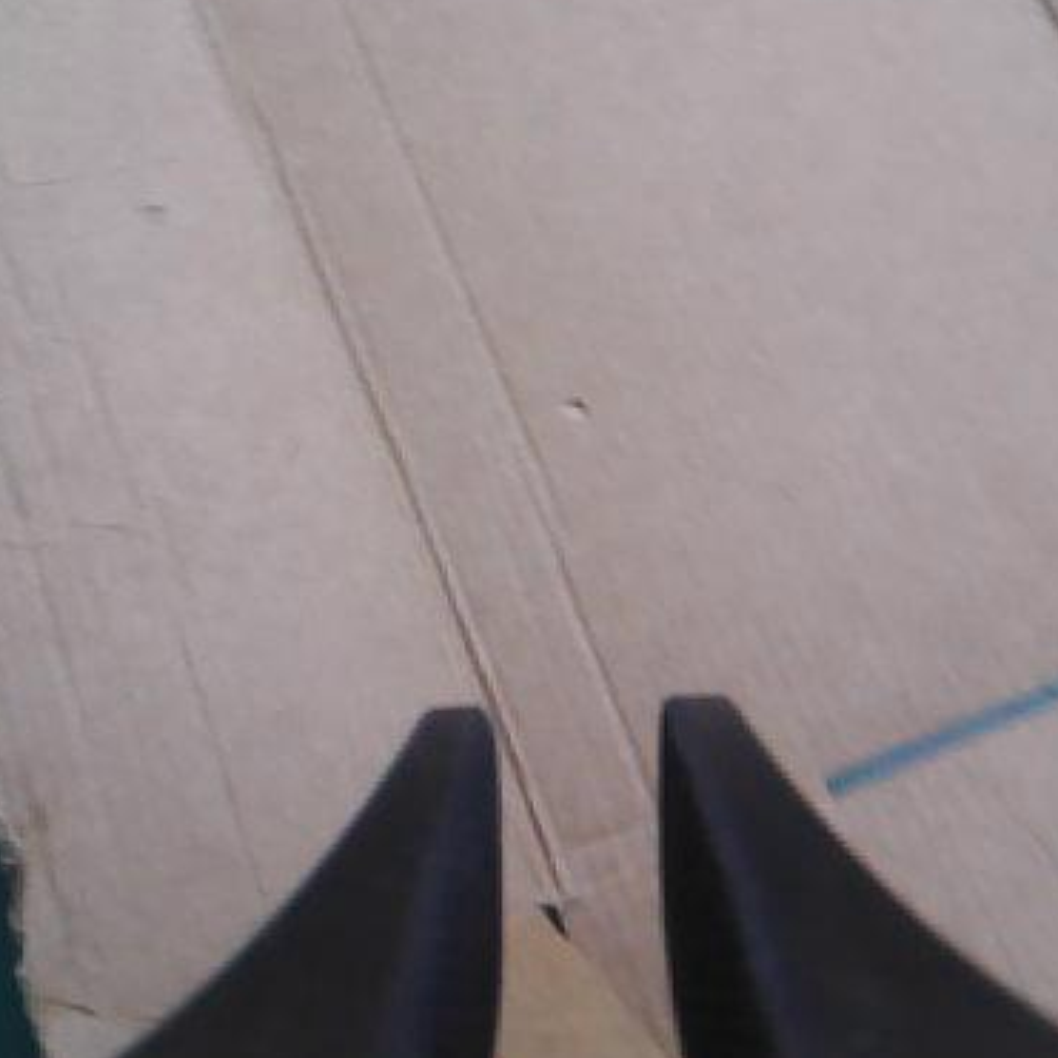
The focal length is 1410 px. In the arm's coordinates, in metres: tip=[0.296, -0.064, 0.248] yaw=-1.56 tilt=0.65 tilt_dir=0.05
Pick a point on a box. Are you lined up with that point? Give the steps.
Box: pixel (660, 249)
Spot straight below the gripper: (605, 831)
Error right in the image ≈ 0.016 m
Error up in the image ≈ 0.125 m
Image right, in the arm's axes = (cos(yaw), sin(yaw)) = (cos(-1.56), sin(-1.56)) = (0.011, -1.000)
Image up, in the arm's axes = (-sin(yaw), cos(yaw)) = (1.000, 0.011)
Move = error right · image right + error up · image up = 0.016 · (0.011, -1.000) + 0.125 · (1.000, 0.011) = (0.125, -0.015) m
New position = tip + move = (0.296, -0.064) + (0.125, -0.015) = (0.421, -0.079) m
Distance to move = √(0.125² + (-0.015)²) = 0.126 m
Lined up (within 0.02 m)? 0.126 ≥ 0.02, so no
